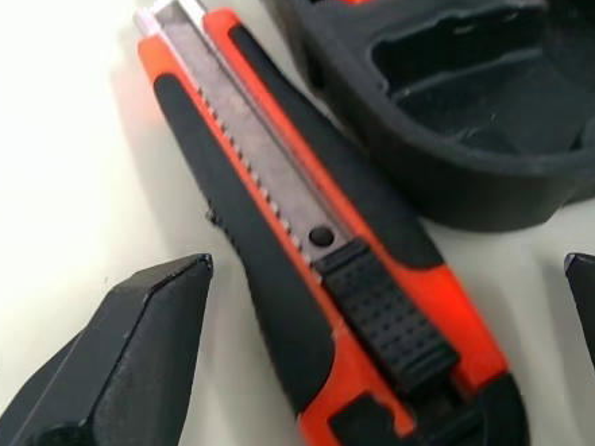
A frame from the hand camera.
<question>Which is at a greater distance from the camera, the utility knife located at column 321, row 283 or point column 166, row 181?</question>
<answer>Point column 166, row 181.</answer>
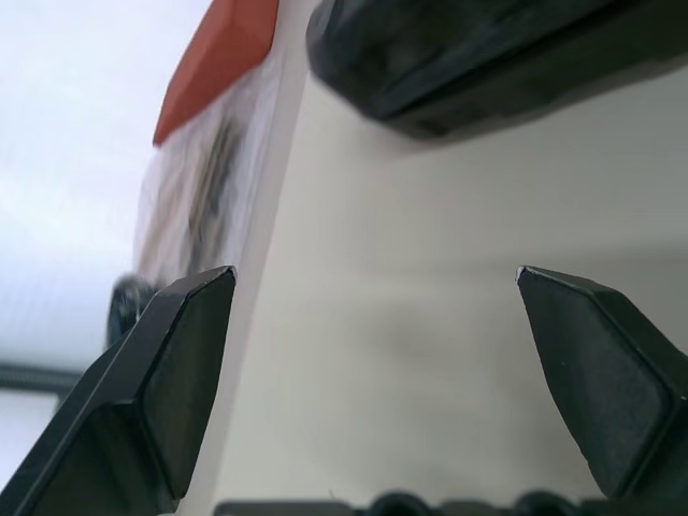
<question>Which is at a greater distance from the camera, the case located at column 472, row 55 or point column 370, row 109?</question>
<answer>Point column 370, row 109.</answer>
